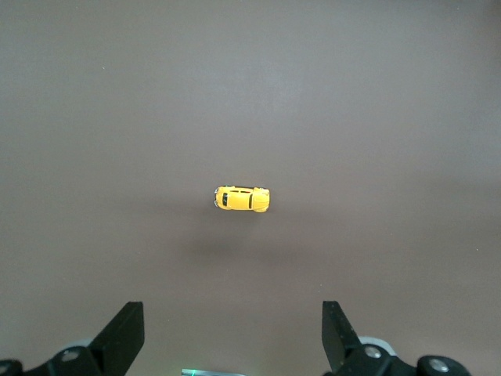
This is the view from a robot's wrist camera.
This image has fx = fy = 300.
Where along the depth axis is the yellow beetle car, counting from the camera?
approx. 58.6 centimetres
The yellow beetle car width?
approx. 4.3 centimetres
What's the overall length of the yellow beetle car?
approx. 10.8 centimetres
